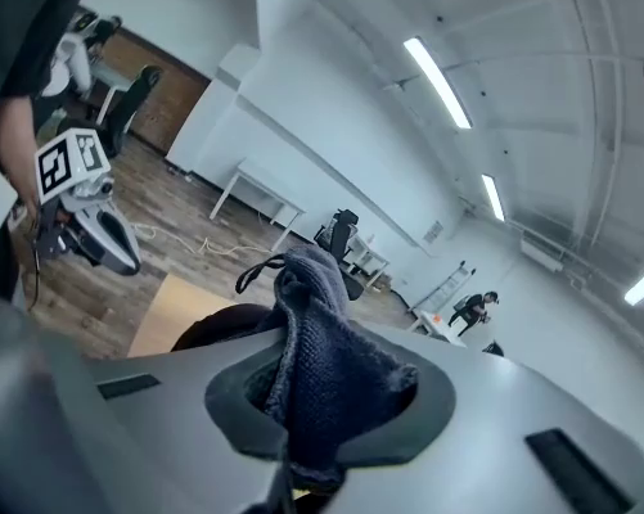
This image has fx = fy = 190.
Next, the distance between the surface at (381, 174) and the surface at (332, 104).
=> approximately 1.49 m
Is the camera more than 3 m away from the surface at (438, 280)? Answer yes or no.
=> yes
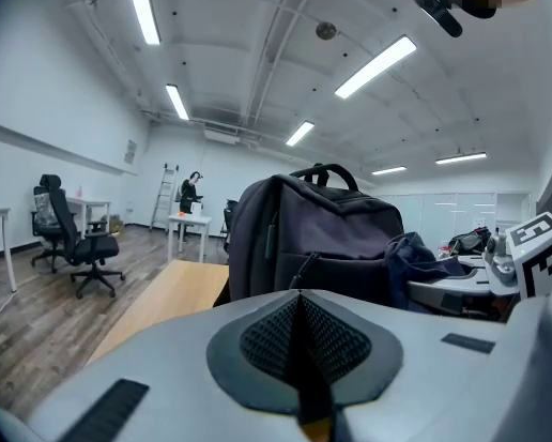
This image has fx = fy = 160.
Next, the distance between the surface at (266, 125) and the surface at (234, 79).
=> approximately 1.82 m
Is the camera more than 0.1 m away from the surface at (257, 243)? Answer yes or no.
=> yes
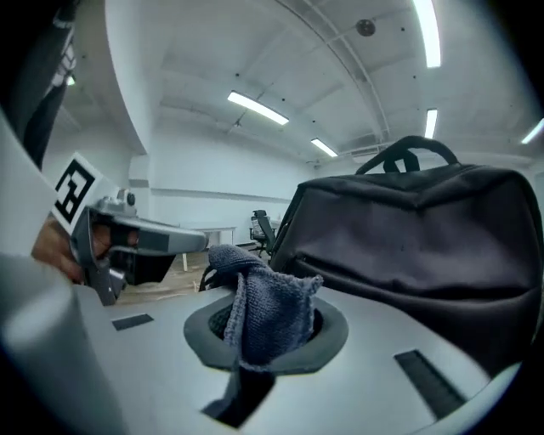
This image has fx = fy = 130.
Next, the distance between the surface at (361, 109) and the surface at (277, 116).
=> approximately 1.99 m
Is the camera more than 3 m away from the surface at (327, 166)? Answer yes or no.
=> yes
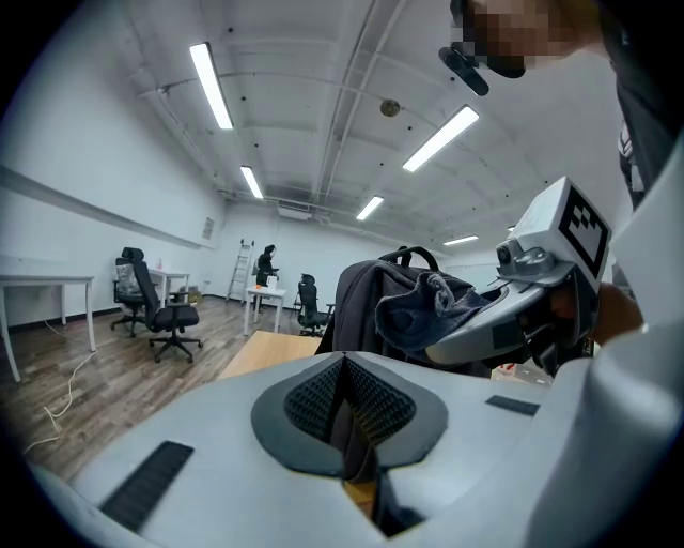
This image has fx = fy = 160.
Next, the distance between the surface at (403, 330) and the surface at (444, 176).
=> approximately 4.04 m
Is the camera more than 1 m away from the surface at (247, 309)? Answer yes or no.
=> yes
